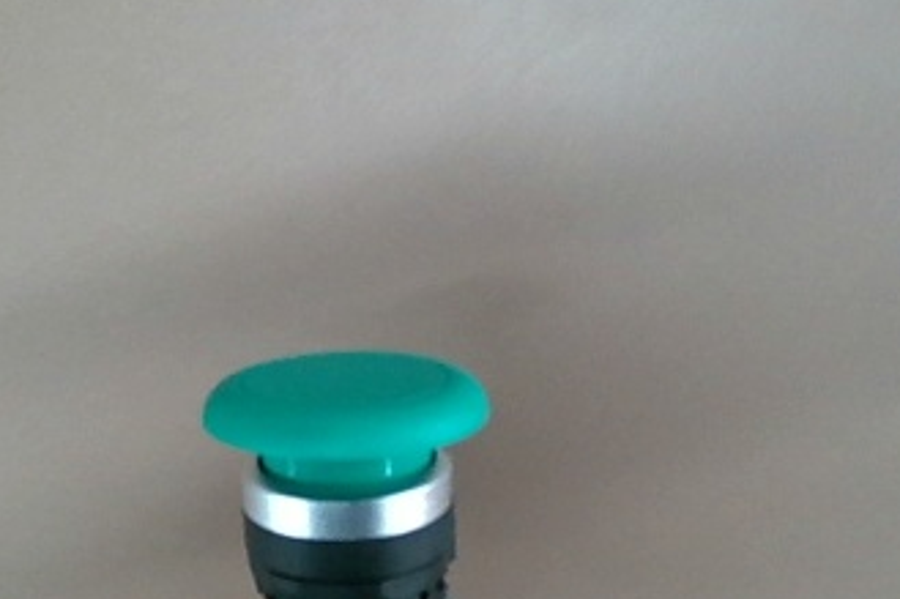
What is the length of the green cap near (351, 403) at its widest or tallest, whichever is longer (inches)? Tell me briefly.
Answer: The estimate for the length of the green cap near (351, 403) is 1.5 in.
